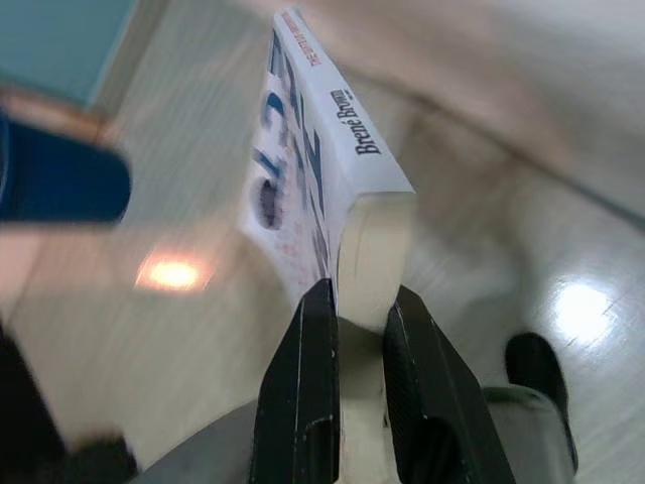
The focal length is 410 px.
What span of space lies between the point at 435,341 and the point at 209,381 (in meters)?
0.915

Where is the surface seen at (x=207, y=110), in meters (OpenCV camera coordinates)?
(-0.262, -0.287, 0.921)

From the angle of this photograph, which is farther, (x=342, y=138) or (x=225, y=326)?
(x=225, y=326)

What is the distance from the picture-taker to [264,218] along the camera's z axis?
0.244 meters

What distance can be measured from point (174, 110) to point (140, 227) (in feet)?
0.992

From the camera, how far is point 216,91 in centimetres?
90.9

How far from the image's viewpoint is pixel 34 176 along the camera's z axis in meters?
0.886

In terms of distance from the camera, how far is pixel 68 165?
3.076 feet

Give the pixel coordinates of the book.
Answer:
(333,216)

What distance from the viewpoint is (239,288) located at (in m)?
0.867

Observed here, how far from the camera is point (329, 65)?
5.20 inches

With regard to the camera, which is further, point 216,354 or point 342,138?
point 216,354

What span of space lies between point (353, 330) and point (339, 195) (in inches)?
1.15

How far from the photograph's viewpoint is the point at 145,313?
1.009 meters

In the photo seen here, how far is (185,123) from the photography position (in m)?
0.954

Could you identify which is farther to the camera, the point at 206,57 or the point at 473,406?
the point at 206,57

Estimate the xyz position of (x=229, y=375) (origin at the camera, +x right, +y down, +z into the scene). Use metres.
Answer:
(-0.201, 0.296, 0.873)

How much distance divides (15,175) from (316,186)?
0.988 meters
